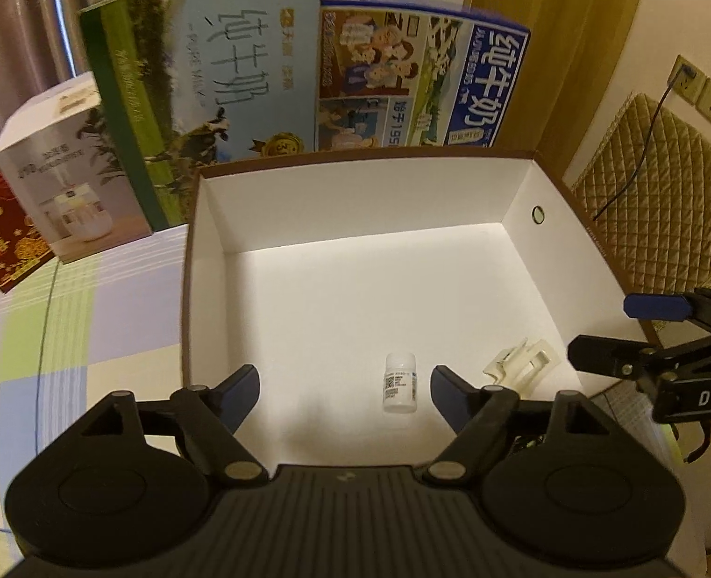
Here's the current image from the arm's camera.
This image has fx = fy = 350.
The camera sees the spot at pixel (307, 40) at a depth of 25 centimeters.
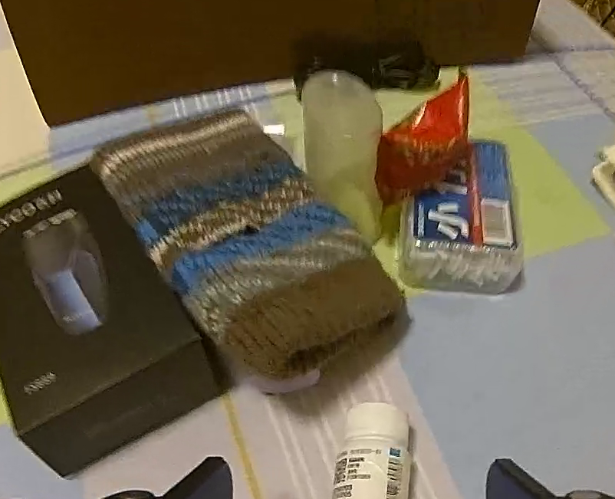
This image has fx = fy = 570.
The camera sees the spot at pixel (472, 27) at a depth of 36 centimeters.
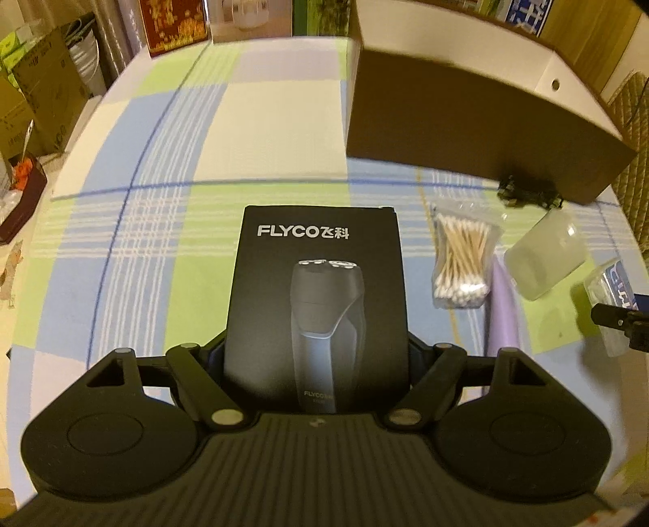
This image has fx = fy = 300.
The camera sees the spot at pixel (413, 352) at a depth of 12 centimeters.
